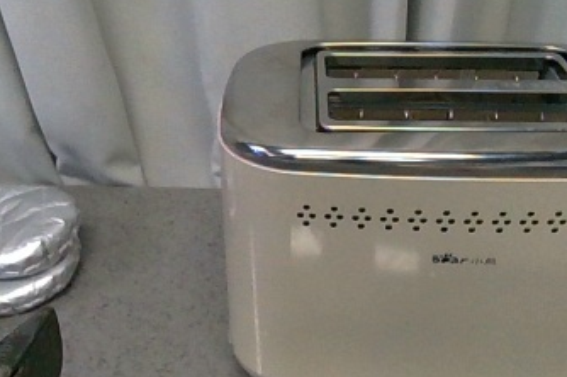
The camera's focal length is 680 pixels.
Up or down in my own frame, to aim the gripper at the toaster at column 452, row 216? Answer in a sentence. You'd move down.
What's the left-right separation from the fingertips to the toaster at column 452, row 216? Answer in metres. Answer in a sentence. My estimate is 0.079 m to the right.
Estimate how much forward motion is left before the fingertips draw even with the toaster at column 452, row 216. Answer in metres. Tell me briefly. 0.198 m ahead.
